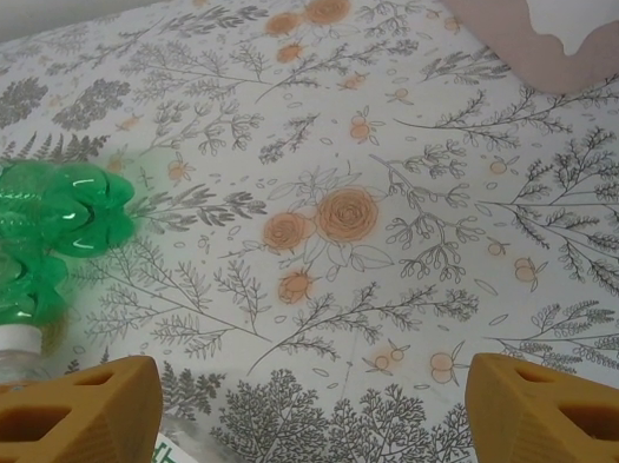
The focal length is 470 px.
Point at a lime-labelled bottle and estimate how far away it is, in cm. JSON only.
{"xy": [67, 205], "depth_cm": 28.3}
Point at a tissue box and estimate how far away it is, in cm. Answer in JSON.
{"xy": [573, 5], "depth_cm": 23.3}
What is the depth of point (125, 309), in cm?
29.8
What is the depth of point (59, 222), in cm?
28.5
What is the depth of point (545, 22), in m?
0.252
